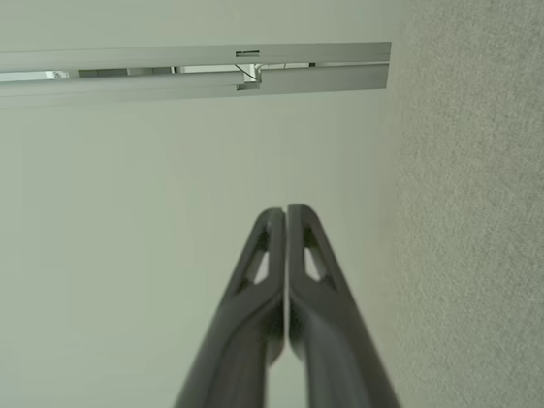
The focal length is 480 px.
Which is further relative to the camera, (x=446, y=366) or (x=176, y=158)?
(x=176, y=158)

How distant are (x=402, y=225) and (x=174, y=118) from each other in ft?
1.580

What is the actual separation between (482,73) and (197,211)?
2.207 feet

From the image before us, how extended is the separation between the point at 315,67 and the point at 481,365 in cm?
55.3

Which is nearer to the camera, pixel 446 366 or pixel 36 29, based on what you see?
pixel 446 366

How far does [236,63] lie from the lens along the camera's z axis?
28.06 inches

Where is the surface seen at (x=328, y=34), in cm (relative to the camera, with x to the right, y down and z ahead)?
(8.4, -25.1, 69.9)

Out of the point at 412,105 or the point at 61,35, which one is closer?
the point at 412,105

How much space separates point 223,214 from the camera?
2.859 feet

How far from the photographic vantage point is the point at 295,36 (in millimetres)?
697

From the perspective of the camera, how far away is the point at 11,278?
35.89 inches

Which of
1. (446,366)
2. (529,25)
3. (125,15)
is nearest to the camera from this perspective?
(529,25)

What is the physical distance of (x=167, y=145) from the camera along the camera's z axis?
30.76 inches

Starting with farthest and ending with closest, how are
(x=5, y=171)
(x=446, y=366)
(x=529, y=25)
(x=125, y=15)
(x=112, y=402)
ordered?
(x=112, y=402) > (x=5, y=171) > (x=125, y=15) > (x=446, y=366) > (x=529, y=25)

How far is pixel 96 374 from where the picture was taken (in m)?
1.097

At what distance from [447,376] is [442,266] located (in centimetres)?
7.0

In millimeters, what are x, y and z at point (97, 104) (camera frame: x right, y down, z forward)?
(-268, -154, 731)

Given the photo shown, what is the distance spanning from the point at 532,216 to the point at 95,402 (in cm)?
118.1

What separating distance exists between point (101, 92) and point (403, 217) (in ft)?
1.740

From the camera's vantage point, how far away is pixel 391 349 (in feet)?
1.400

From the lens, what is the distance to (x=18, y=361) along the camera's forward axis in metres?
1.047

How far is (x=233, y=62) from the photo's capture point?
0.713 metres

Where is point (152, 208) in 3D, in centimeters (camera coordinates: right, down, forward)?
(-21.0, 0.9, 85.0)
